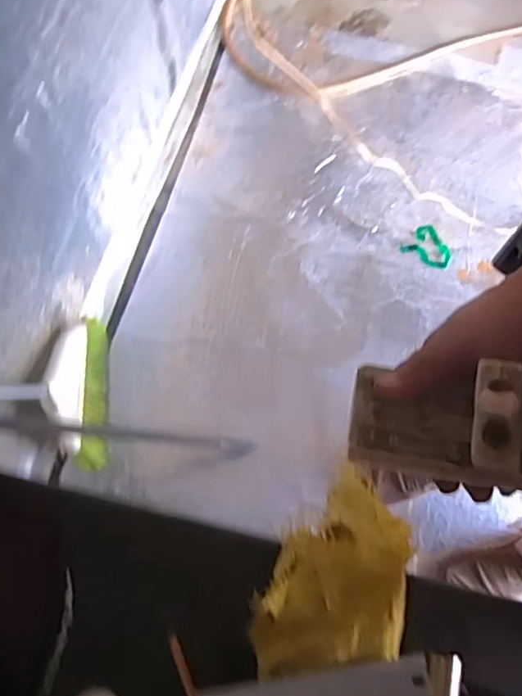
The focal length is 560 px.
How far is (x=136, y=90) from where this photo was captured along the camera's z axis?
1115mm

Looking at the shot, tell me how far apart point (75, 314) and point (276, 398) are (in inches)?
16.29

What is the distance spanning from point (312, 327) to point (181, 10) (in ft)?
2.48

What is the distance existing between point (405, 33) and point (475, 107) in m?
0.27

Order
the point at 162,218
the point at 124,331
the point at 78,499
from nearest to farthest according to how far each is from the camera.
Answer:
the point at 78,499
the point at 124,331
the point at 162,218

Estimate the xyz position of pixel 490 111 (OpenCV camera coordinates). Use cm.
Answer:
(56.0, -57.7, 131.3)

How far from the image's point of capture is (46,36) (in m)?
0.81

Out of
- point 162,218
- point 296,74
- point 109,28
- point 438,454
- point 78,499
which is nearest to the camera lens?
point 438,454

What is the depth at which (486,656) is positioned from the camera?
0.45 metres

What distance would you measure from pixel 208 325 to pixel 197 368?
0.09 m

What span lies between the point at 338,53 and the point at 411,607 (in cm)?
134.1

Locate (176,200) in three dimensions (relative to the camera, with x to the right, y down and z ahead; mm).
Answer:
(-186, -338, 1274)

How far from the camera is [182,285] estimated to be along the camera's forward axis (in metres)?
1.18

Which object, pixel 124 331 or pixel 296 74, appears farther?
pixel 124 331

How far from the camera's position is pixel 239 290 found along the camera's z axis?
1192 millimetres

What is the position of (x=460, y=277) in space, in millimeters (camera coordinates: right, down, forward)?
(439, -158, 1202)

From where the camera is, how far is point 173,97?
1.31 m

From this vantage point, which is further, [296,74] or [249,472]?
[249,472]

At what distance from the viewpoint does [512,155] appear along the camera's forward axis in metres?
1.28

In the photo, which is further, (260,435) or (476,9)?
(476,9)

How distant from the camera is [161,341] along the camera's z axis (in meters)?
1.15

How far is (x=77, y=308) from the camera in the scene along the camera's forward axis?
107.9 cm

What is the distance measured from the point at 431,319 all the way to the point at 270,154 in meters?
0.54
